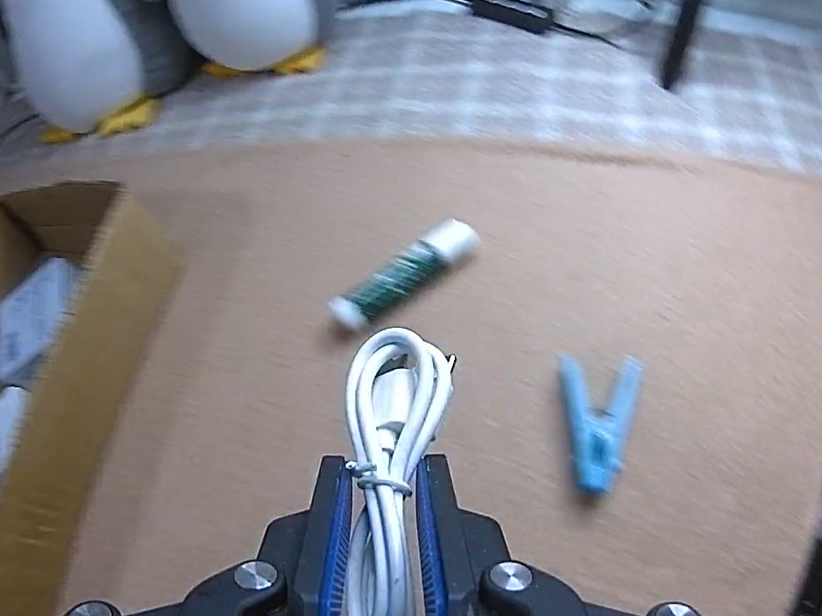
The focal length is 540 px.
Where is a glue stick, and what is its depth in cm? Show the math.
Location: (449, 240)
Endpoints: (337, 321), (470, 227)
Span in pixels = √((470 − 337)² + (321 − 227)²) = 163 px
True span ≈ 7.5 cm
Distance = focal length × true span / span in pixels = 540 × 7.5 / 163 = 24.8 cm
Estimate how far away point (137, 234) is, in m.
0.26
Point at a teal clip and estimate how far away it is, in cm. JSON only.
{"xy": [596, 434], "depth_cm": 19.1}
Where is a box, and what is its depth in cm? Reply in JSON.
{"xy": [31, 311], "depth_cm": 28.2}
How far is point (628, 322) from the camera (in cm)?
21.9
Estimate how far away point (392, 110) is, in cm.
32.2
